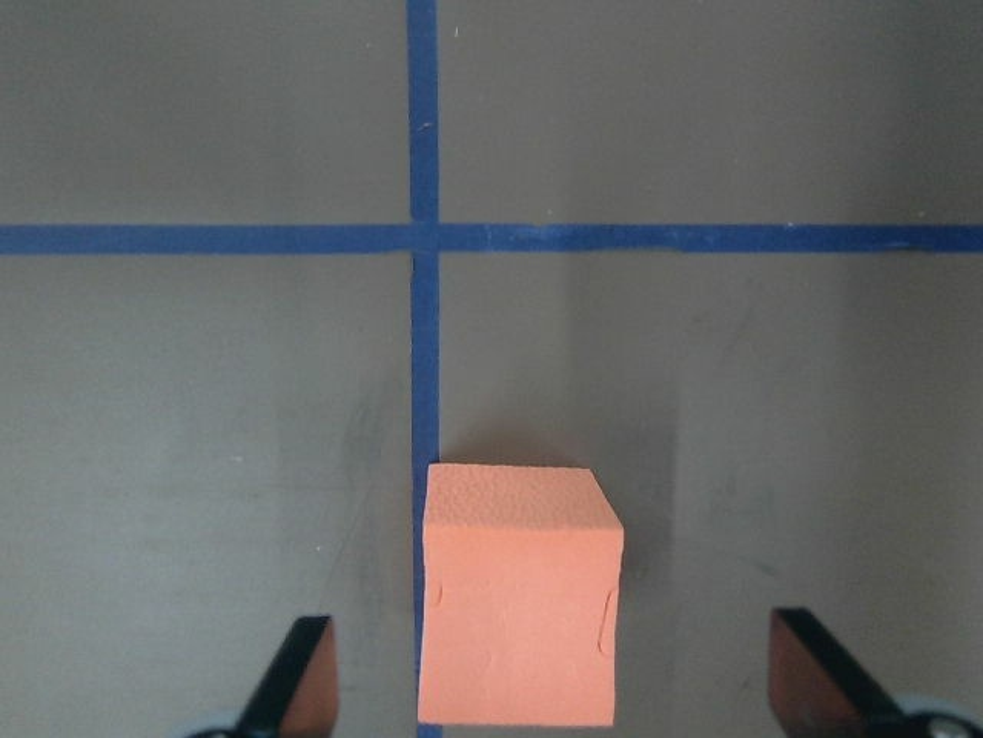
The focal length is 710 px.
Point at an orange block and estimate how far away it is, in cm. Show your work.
Location: (524, 541)
Endpoints: (426, 593), (616, 598)
Apparent span = sqrt((616 - 426)**2 + (598 - 593)**2) = 190 px
Actual span ~ 5.5 cm
Distance from the camera = focal length * actual span / apparent span = 710 * 5.5 / 190 = 20.6 cm
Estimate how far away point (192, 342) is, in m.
0.251
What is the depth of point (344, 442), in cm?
25.9
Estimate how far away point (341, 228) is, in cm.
24.6
